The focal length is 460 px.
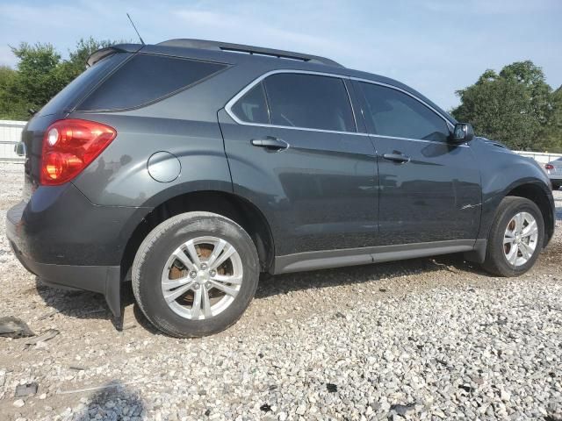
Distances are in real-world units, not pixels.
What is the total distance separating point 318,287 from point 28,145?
2.51m

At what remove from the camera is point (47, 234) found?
2.61 m

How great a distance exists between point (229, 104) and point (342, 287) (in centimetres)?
194

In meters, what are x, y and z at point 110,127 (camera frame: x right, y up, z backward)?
(-0.99, 0.48, -2.63)

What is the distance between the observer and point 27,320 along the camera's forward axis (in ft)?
10.5

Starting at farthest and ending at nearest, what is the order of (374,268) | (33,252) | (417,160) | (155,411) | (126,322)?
(374,268)
(417,160)
(126,322)
(33,252)
(155,411)

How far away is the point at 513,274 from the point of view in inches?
175

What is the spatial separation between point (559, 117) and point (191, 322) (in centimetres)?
6650

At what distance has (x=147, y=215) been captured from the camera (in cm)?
278

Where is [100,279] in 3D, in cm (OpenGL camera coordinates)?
(-108, -41, -271)

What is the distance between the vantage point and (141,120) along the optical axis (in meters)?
2.74

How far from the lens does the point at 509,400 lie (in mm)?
2279

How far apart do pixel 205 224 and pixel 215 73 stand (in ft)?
3.41

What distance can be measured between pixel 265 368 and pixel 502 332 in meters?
1.67

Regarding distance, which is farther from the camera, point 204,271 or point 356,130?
point 356,130

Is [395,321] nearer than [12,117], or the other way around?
[395,321]

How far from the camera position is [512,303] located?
3691 millimetres

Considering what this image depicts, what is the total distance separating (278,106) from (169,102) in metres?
0.80

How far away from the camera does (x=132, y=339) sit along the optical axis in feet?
9.62

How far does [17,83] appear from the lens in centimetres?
3334

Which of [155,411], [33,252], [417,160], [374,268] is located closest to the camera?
[155,411]

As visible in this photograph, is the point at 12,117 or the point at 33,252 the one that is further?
the point at 12,117

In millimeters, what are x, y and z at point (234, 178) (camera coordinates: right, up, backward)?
(-297, 206, -2930)
